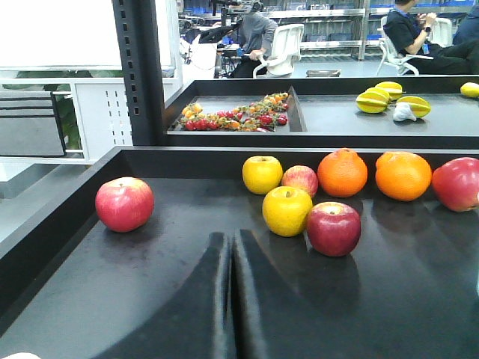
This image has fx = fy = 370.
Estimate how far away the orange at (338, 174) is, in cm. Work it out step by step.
Physical size ≈ 9.3 cm
Endpoints: (320, 184), (364, 162)
Apparent size = sqrt((364 - 320)^2 + (184 - 162)^2) = 49 px
Depth = focal length * physical size / apparent size = 370 * 9.3 / 49 = 70.2 cm
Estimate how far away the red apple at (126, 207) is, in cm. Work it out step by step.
Physical size ≈ 9.2 cm
Endpoints: (116, 179), (134, 228)
Apparent size = sqrt((134 - 116)^2 + (228 - 179)^2) = 52 px
Depth = focal length * physical size / apparent size = 370 * 9.2 / 52 = 65.5 cm
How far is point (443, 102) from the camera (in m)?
1.40
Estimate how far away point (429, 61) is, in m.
3.01
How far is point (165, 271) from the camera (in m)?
0.55
